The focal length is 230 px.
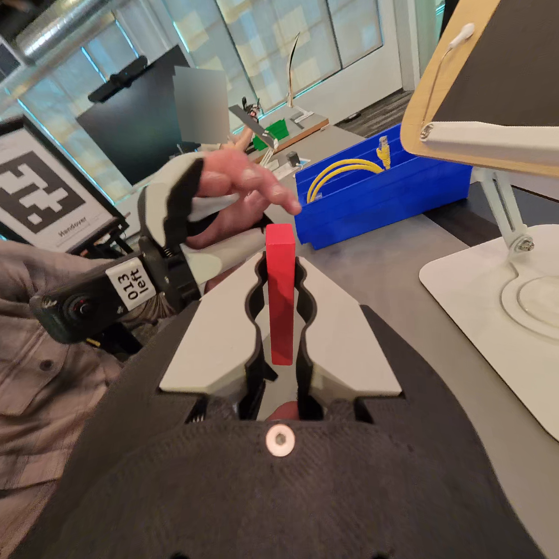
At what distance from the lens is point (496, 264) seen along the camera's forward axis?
27.5cm

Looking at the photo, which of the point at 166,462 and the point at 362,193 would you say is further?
the point at 362,193

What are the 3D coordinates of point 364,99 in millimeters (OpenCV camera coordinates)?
(1542, -3255, 4233)

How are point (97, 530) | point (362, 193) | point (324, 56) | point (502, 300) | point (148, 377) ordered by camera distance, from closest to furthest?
point (97, 530), point (148, 377), point (502, 300), point (362, 193), point (324, 56)

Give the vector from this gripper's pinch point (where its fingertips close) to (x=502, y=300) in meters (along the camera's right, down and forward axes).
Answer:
(0.228, 0.037, 0.088)

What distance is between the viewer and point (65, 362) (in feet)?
1.048

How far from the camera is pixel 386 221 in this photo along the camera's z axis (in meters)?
0.419

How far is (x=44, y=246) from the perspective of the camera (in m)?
0.611

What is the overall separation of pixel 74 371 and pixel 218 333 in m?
0.387

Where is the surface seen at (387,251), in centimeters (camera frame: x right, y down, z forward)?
(17.5, -4.5, 37.9)

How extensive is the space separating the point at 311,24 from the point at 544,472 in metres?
5.471

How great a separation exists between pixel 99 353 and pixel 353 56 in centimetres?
548.8

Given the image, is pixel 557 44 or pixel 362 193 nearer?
pixel 557 44

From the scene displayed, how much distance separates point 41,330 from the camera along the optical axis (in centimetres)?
30.3

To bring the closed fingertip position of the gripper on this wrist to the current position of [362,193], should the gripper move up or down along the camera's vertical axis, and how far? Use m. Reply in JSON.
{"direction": "up", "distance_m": 0.126}

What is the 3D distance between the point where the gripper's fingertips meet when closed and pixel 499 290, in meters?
0.258

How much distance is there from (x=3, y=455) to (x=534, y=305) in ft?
1.812

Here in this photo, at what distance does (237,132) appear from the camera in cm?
418.4

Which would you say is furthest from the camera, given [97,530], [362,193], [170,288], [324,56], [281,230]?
[324,56]

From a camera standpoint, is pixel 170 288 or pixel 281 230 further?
pixel 170 288

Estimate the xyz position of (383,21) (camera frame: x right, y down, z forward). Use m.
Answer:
(1.621, -4.033, 3.673)

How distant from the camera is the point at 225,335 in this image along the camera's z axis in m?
0.079

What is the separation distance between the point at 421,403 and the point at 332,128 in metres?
1.755

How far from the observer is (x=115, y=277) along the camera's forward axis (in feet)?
0.643

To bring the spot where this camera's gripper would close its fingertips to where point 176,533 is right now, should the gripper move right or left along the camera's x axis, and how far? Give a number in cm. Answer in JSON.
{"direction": "left", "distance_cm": 1.7}

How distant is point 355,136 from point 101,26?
4925 mm

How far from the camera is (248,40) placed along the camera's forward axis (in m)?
3.760
